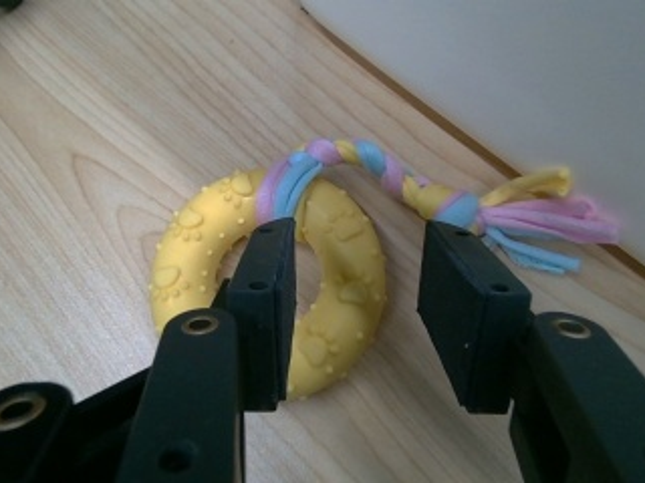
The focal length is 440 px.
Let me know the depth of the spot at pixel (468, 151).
15.1 centimetres.
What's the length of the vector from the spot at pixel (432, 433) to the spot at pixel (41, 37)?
21.4 centimetres.
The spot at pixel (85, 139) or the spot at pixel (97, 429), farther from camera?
The spot at pixel (85, 139).
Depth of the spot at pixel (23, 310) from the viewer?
14.2 centimetres.
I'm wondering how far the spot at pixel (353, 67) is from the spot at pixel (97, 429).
14.7 centimetres.
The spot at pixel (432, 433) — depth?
12.2 centimetres.
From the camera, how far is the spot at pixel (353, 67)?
16.7 centimetres.
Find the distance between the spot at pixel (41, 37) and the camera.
18.4 centimetres.
